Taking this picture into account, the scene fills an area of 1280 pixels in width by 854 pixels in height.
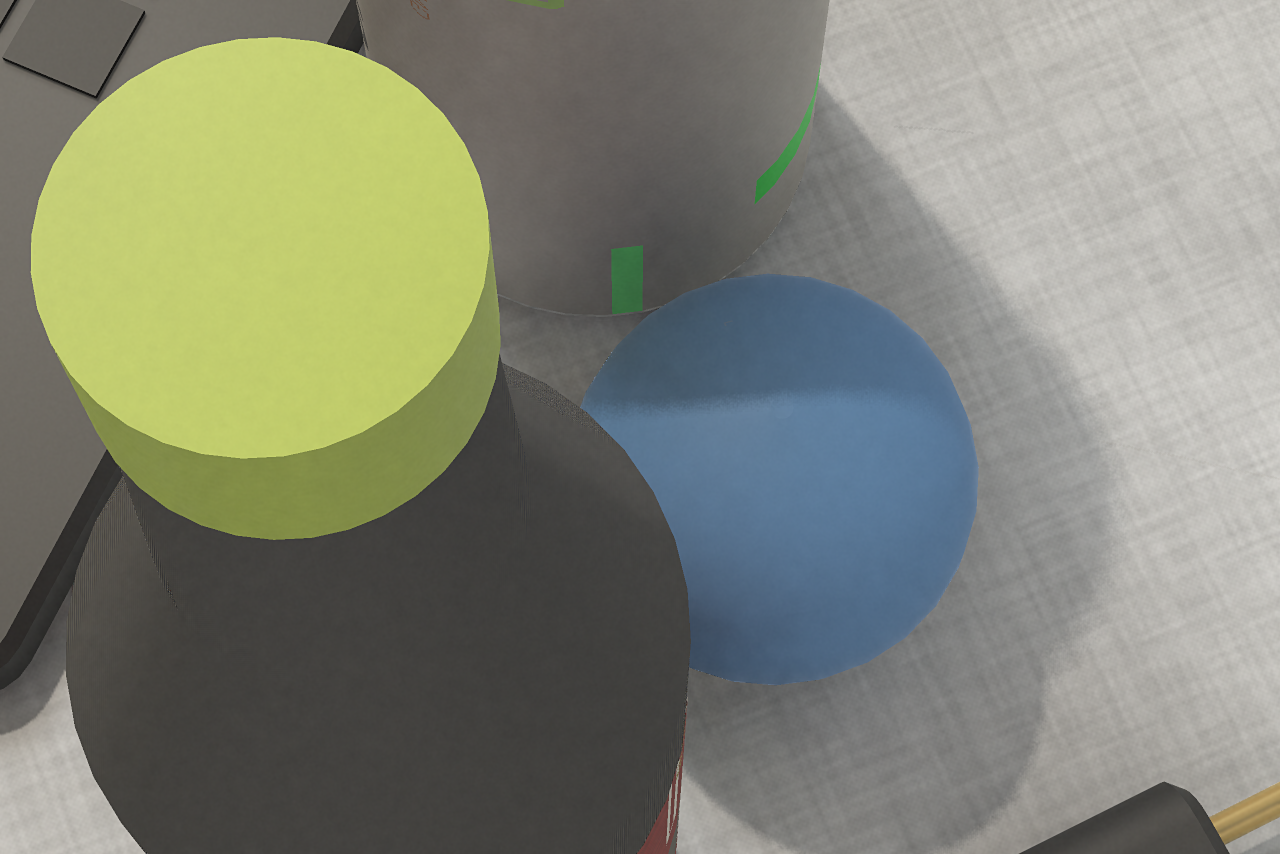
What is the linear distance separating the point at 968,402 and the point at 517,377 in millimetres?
174

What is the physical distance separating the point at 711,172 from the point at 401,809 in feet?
0.54

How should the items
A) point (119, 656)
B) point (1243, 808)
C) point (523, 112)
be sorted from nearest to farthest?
point (119, 656)
point (523, 112)
point (1243, 808)

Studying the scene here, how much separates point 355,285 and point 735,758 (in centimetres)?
23.5

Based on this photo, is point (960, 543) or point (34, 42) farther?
point (34, 42)

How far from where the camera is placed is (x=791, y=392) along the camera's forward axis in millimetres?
370

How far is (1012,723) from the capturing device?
41.3 centimetres

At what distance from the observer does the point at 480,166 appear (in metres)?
0.39

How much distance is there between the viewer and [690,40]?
13.84 inches

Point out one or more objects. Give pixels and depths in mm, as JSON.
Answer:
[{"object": "bottle", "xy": [340, 491], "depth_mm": 191}]

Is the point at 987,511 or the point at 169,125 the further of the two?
the point at 987,511

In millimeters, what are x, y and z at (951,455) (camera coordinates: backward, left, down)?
(-380, -41, 4)

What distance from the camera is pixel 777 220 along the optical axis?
1.419 ft

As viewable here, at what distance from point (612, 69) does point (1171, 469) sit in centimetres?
12.1

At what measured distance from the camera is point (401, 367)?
0.18 meters

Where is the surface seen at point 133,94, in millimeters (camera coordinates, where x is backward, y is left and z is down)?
(-191, 34, -22)

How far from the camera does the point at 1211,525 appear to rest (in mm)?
423

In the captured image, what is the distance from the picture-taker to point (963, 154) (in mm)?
444
